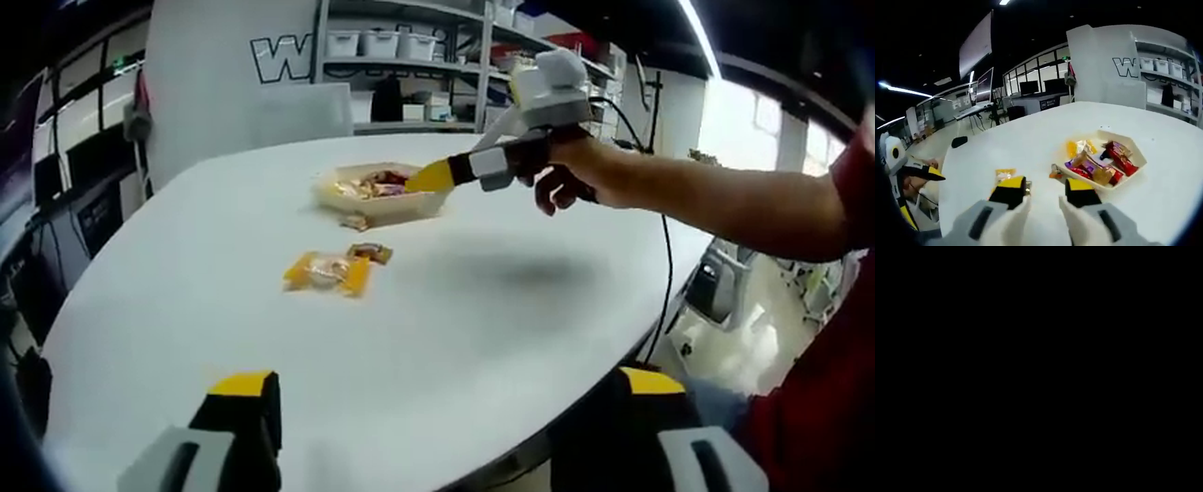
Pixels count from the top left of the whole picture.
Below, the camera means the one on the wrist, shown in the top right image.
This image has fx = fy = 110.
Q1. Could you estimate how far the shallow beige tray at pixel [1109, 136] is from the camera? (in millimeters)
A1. 278 mm

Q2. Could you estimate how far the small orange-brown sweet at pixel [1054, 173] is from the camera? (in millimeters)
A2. 208 mm

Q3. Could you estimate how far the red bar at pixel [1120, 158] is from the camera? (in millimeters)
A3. 178 mm

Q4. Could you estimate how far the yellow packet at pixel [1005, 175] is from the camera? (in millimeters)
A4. 202 mm

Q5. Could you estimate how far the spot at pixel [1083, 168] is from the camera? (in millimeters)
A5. 186 mm

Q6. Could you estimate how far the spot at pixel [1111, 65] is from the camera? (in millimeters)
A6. 1725 mm

